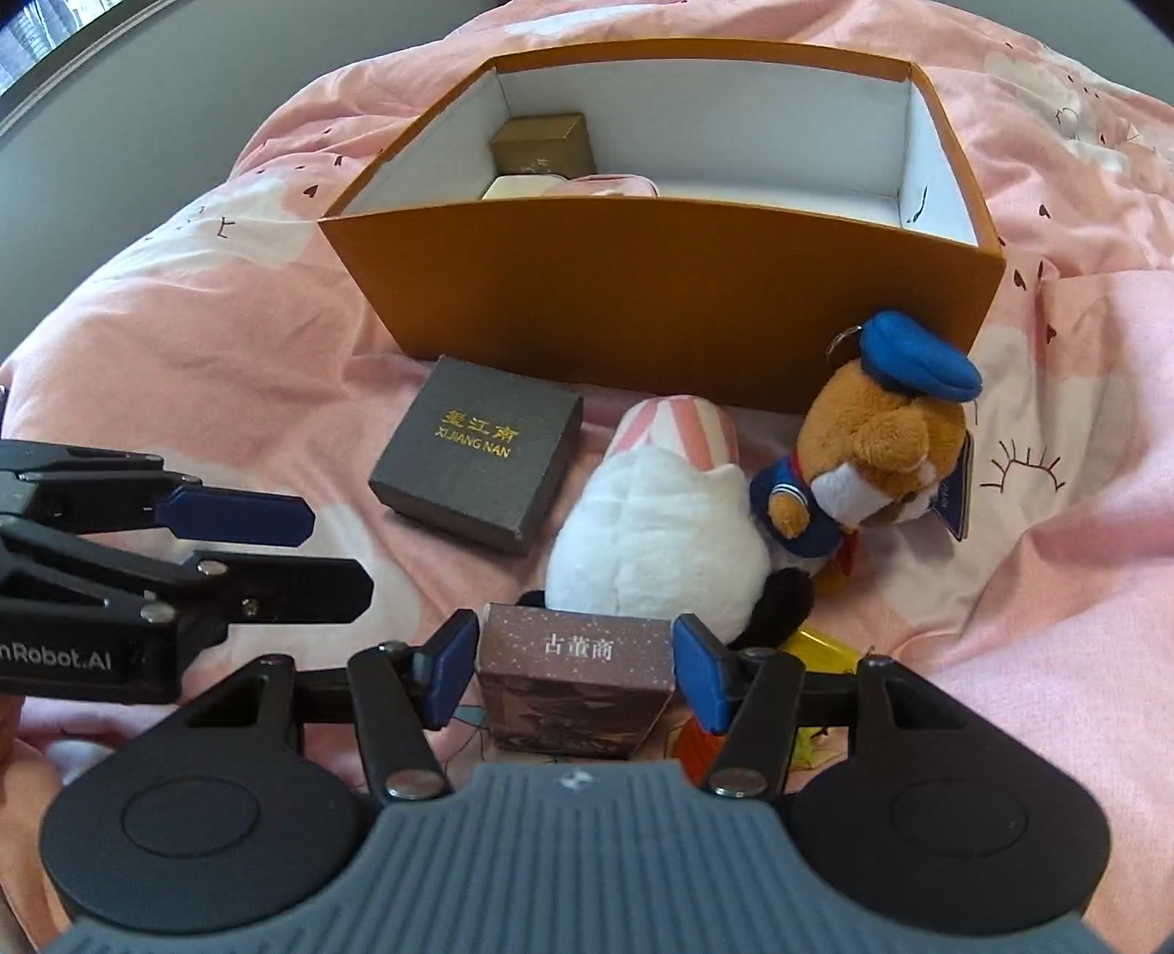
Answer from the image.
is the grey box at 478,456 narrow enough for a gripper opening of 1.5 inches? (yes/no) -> No.
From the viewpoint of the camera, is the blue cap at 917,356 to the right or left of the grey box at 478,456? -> Right.
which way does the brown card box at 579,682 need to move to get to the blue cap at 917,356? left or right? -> Right.
